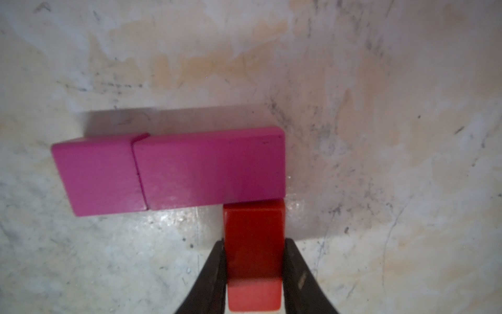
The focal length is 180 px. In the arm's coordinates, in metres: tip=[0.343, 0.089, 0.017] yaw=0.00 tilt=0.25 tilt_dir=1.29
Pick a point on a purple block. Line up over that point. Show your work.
Purple block: at (222, 167)
Where the gripper would land: (252, 255)
Offset right in the picture ≈ -0.014 m
Offset up in the picture ≈ 0.049 m
Picture right, in the arm's axes = (cos(yaw), sin(yaw)) = (cos(0.00), sin(0.00)) = (1.000, 0.000)
Picture up, in the arm's axes = (-sin(yaw), cos(yaw)) = (0.000, 1.000)
Move = offset right × picture right + offset up × picture up = -0.014 × (1.000, 0.000) + 0.049 × (0.000, 1.000) = (-0.014, 0.049) m
New position = tip + move = (0.343, 0.089) + (-0.014, 0.049) = (0.329, 0.138) m
Length of the move = √((-0.014)² + 0.049²) = 0.051 m
Lined up to begin with (within 0.02 m)? 0.051 ≥ 0.02, so no
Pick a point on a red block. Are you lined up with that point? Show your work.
Red block: at (253, 220)
Where the gripper would land: (252, 255)
Offset right in the picture ≈ 0.000 m
Offset up in the picture ≈ 0.025 m
Picture right, in the arm's axes = (cos(yaw), sin(yaw)) = (cos(0.00), sin(0.00)) = (1.000, 0.000)
Picture up, in the arm's axes = (-sin(yaw), cos(yaw)) = (0.000, 1.000)
Move = offset right × picture right + offset up × picture up = 0.000 × (1.000, 0.000) + 0.025 × (0.000, 1.000) = (0.000, 0.025) m
New position = tip + move = (0.343, 0.089) + (0.000, 0.025) = (0.343, 0.114) m
Length of the move = √(0.000² + 0.025²) = 0.025 m
Lined up (within 0.02 m)? 0.025 ≥ 0.02, so no
